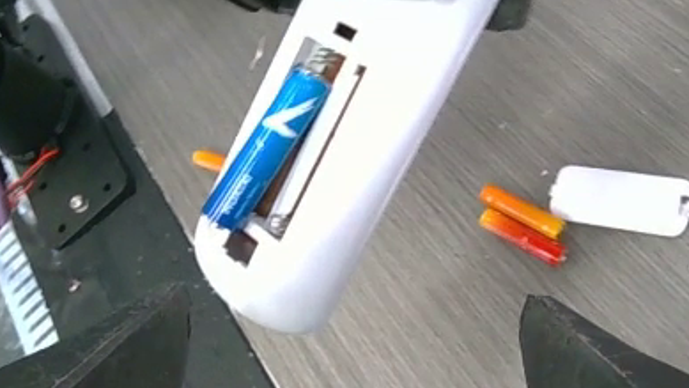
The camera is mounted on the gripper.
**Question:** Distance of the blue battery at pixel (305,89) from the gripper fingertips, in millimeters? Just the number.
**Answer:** 50

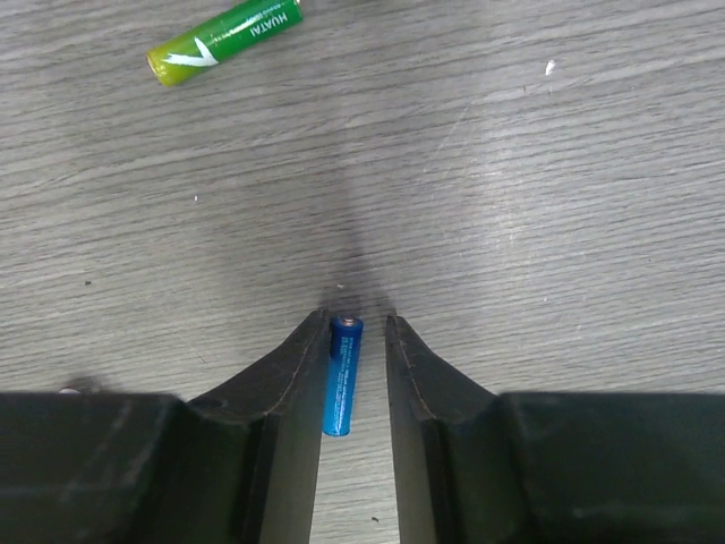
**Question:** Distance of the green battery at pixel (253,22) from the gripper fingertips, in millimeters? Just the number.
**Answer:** 93

